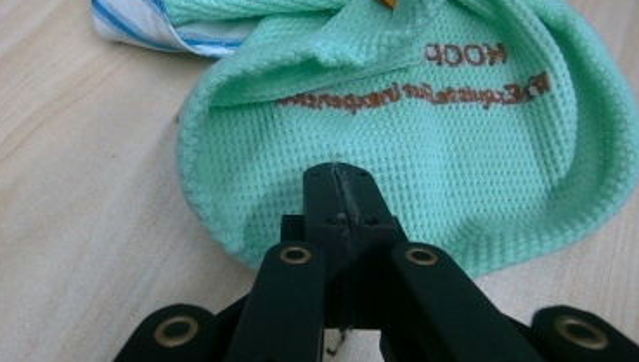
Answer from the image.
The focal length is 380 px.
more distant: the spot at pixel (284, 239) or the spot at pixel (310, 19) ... spot at pixel (310, 19)
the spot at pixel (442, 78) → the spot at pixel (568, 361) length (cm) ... 9.9
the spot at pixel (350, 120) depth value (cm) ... 10.2
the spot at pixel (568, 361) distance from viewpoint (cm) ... 5.2
